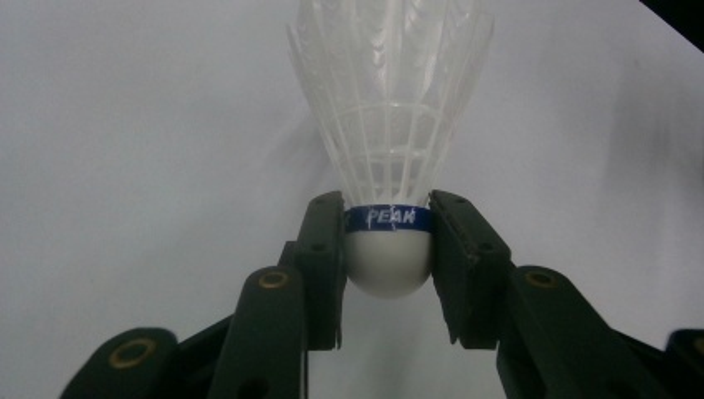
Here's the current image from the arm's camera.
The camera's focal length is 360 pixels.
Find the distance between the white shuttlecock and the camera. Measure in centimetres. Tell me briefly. The z-distance from the camera to the white shuttlecock is 8 cm.
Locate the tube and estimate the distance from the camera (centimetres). This photo doesn't show any tube.
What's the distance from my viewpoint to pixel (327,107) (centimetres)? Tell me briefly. The camera is separated from pixel (327,107) by 9 cm.
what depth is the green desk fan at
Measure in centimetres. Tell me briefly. No green desk fan in view, so I can't say.
